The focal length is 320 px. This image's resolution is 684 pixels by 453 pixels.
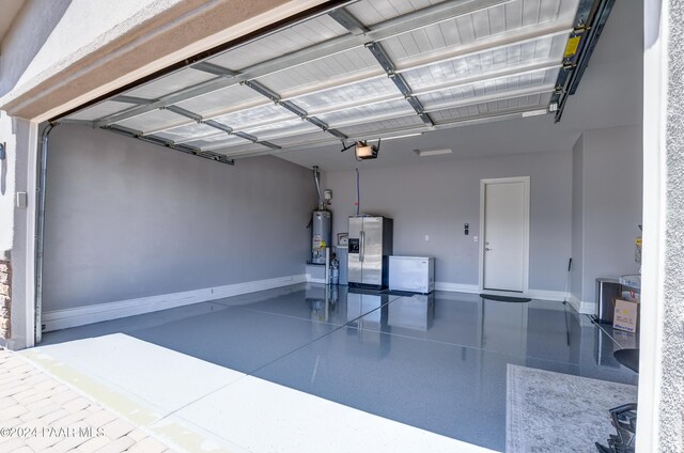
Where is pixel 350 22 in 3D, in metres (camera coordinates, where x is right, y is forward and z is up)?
(0.05, 2.14, 1.36)

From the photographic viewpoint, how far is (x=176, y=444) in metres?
1.83

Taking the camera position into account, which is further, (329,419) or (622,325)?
(622,325)

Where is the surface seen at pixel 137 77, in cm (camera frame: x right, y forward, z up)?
(-142, 223, 104)

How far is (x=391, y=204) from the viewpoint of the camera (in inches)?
306

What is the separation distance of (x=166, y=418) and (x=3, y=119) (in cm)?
356

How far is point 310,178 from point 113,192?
4.64 m

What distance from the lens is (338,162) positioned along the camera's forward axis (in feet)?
24.6

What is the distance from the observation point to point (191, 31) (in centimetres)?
164

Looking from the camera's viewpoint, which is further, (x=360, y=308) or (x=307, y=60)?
(x=360, y=308)

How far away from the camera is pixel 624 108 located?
4.12 meters

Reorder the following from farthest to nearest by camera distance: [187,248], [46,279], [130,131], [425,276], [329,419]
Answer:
1. [425,276]
2. [187,248]
3. [130,131]
4. [46,279]
5. [329,419]

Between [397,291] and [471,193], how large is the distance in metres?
2.66

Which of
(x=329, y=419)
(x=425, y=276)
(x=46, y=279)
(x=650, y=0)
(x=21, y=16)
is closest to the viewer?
(x=650, y=0)

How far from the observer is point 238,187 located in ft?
20.7

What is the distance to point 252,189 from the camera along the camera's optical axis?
662 centimetres

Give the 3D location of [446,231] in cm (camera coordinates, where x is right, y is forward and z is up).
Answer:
(233, 715, -11)

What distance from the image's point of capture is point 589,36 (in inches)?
88.0

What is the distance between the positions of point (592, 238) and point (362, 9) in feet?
16.5

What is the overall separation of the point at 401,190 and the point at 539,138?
9.82 feet

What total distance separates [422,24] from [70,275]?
4.75 metres

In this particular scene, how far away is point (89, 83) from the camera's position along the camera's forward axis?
2.34m

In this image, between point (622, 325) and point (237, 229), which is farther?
point (237, 229)
